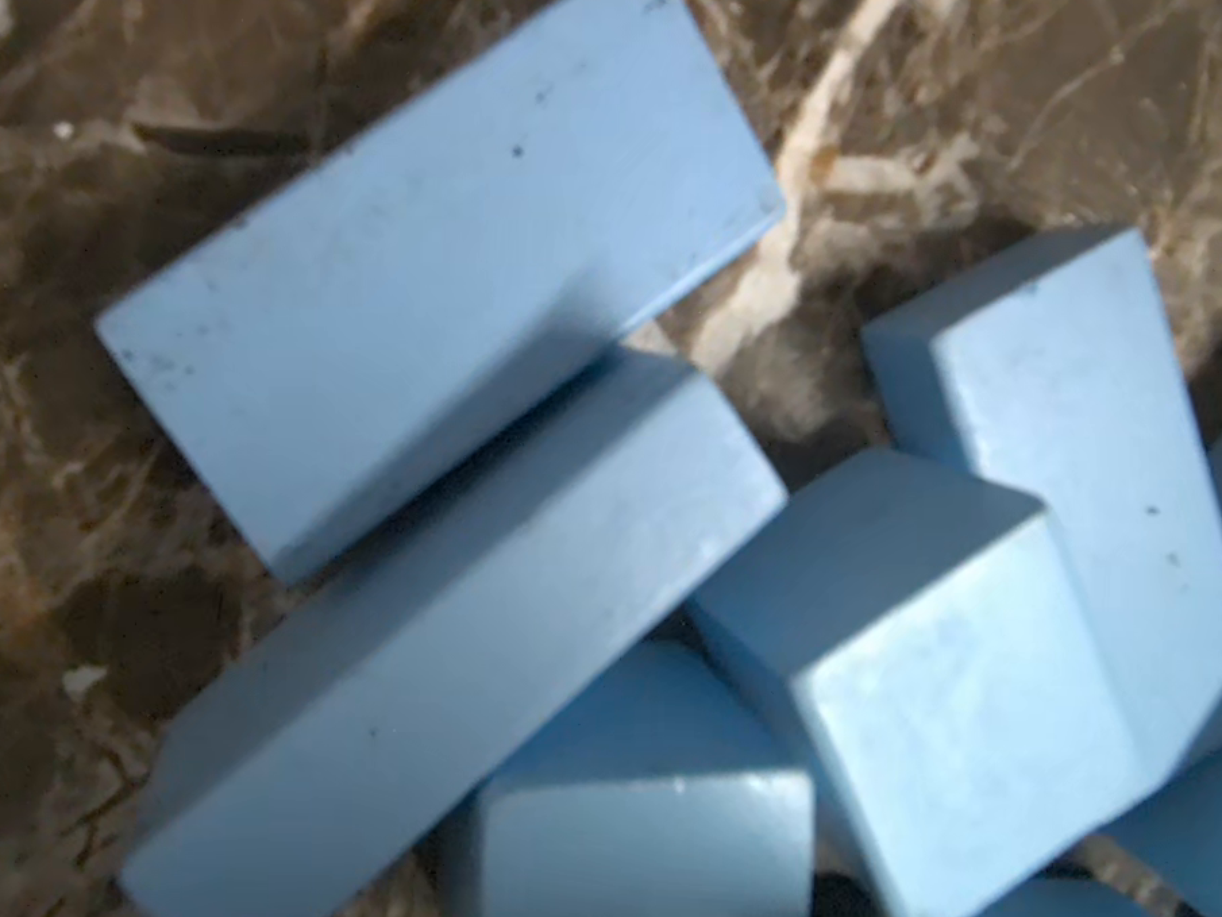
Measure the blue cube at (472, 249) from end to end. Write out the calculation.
True span: about 6.0 cm
Endpoints: (187, 459), (718, 68)
Apparent span = sqrt((718 - 187)^2 + (459 - 68)^2) = 659 px
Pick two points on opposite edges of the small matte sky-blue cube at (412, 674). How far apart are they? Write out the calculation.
True span: about 6.1 cm
Endpoints: (146, 912), (723, 398)
Apparent span = sqrt((723 - 146)^2 + (912 - 398)^2) = 773 px
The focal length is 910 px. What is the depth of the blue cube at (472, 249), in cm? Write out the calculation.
Distance = focal length * true span / apparent span = 910 * 6.0 / 659 = 8.3 cm
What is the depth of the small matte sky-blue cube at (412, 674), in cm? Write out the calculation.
Distance = focal length * true span / apparent span = 910 * 6.1 / 773 = 7.2 cm
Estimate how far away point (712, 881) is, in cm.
8.0
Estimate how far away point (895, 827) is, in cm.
8.4
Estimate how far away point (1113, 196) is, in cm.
11.6
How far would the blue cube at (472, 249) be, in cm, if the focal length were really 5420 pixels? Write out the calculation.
Distance = focal length * true span / apparent span = 5420 * 6.0 / 659 = 49.3 cm
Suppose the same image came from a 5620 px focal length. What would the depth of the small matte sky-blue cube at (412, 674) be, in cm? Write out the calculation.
Distance = focal length * true span / apparent span = 5620 * 6.1 / 773 = 44.3 cm
